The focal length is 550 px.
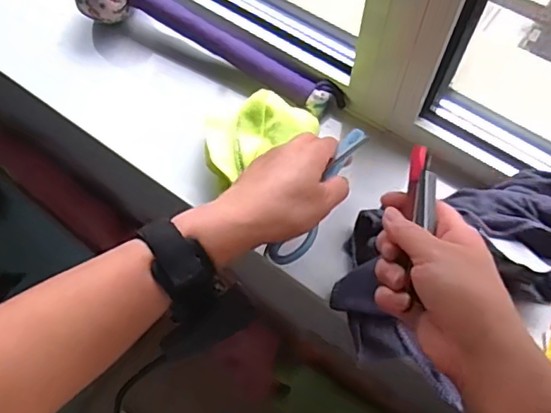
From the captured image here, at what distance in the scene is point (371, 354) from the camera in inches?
18.34

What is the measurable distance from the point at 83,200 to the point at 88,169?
102mm

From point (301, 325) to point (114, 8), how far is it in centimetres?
54.4

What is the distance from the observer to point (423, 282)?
35.0cm

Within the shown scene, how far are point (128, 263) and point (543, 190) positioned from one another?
1.143ft

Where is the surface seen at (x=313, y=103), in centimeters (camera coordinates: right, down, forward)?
(3.8, -10.4, 55.7)

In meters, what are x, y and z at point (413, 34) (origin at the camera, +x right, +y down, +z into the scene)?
(0.109, -0.137, 0.441)

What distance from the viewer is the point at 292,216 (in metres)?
0.392

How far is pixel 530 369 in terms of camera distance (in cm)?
30.1

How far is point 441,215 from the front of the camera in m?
0.399

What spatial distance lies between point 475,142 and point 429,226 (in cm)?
15.5

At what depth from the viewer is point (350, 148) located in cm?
45.7

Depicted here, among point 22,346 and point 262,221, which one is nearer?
point 22,346

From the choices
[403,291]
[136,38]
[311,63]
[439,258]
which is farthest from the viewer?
[136,38]

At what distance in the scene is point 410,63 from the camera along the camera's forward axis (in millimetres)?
470

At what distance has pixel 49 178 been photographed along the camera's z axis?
3.761 feet

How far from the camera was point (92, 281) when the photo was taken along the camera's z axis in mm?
333

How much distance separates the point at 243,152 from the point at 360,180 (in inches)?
4.70

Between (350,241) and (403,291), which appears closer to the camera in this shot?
(403,291)

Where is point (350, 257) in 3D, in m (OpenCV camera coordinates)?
(0.067, 0.046, 0.502)

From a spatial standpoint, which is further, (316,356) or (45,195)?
(45,195)

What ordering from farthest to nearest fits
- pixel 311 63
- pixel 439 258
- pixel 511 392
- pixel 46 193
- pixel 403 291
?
pixel 46 193 → pixel 311 63 → pixel 403 291 → pixel 439 258 → pixel 511 392
